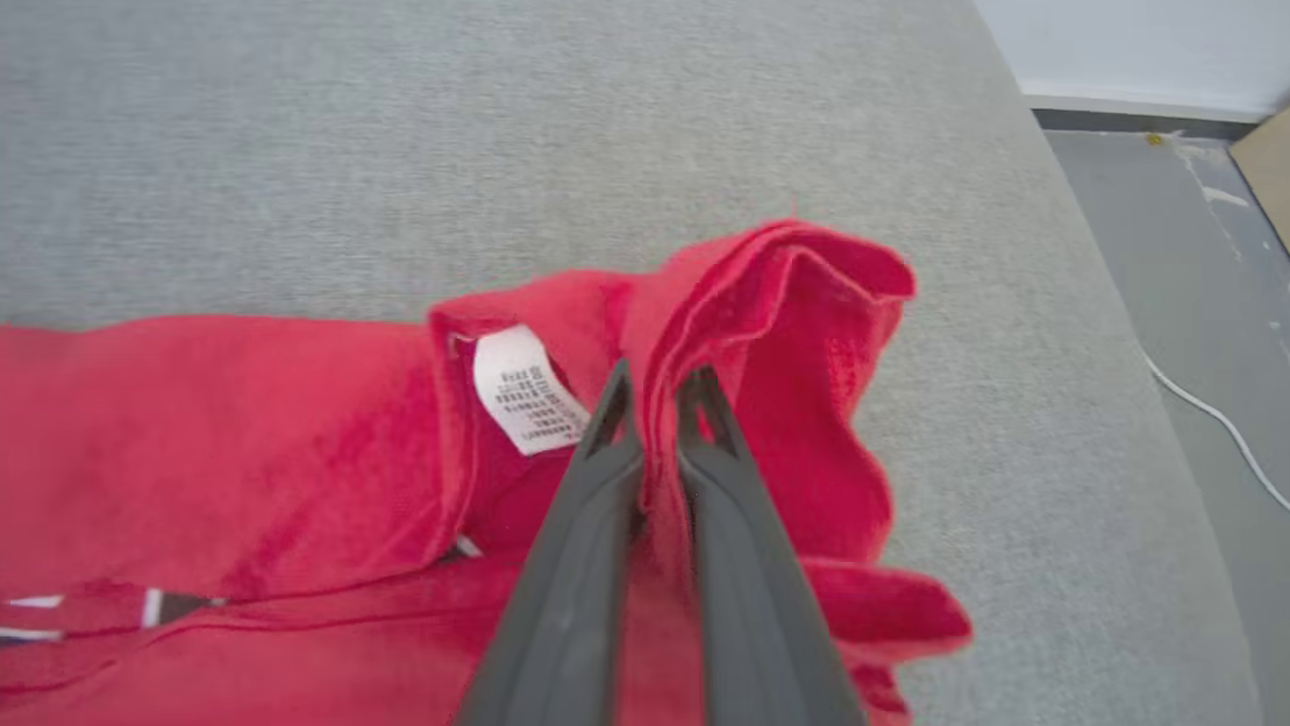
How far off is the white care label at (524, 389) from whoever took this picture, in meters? 0.125
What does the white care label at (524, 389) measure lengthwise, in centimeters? 3.1
